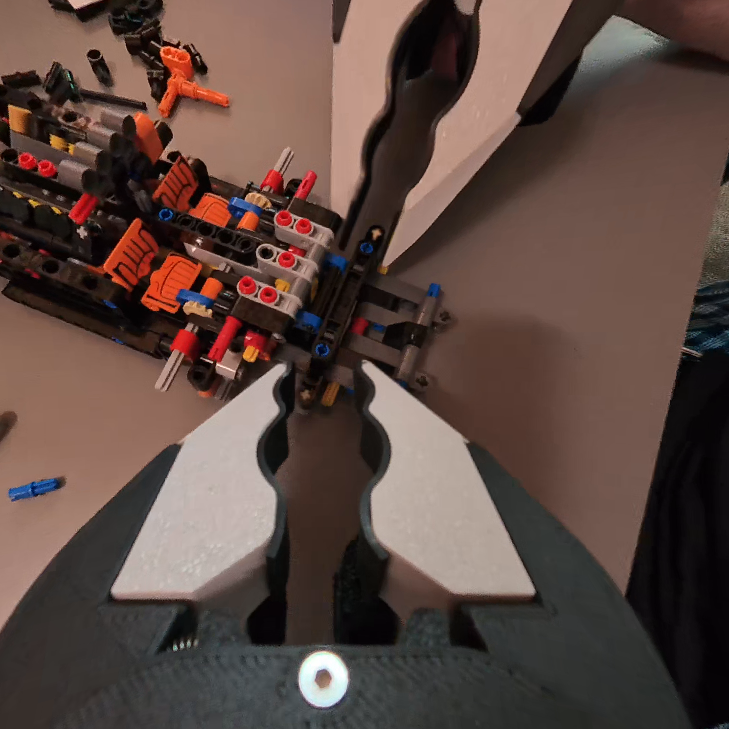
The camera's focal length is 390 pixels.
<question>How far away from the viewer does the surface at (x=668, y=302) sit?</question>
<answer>around 8.3 in</answer>
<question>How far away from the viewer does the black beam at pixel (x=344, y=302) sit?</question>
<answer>around 6.1 in</answer>
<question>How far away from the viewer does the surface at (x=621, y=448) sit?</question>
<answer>around 7.1 in</answer>
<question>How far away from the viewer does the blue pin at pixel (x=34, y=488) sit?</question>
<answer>around 5.1 in</answer>
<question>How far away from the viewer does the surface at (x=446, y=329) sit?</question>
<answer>around 7.4 in</answer>
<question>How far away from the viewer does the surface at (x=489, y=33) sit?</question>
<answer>around 5.5 in</answer>
